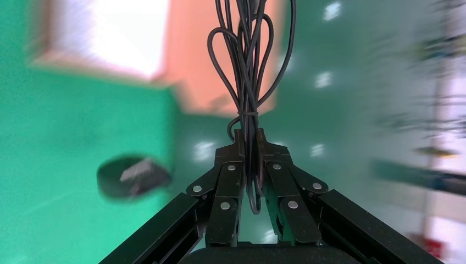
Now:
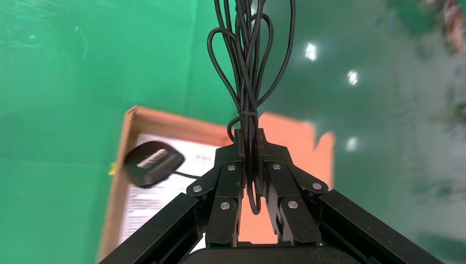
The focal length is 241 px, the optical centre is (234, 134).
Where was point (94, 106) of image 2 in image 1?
out of view
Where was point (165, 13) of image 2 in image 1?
out of view
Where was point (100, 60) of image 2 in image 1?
out of view
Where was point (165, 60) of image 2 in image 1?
out of view
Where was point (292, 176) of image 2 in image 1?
on the gripper
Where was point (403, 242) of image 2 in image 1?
on the gripper
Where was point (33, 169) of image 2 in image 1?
out of view
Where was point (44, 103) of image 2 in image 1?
out of view
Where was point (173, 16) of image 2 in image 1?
out of view
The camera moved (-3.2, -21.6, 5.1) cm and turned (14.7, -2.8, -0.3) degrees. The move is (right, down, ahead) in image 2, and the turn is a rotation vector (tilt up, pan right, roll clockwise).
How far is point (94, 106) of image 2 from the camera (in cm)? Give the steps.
Match in image 1: out of view, so can't triangulate
Estimated depth ≈ 32.3 cm
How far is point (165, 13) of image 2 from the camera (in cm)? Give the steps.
Match in image 1: out of view, so can't triangulate
Estimated depth ≈ 40.4 cm
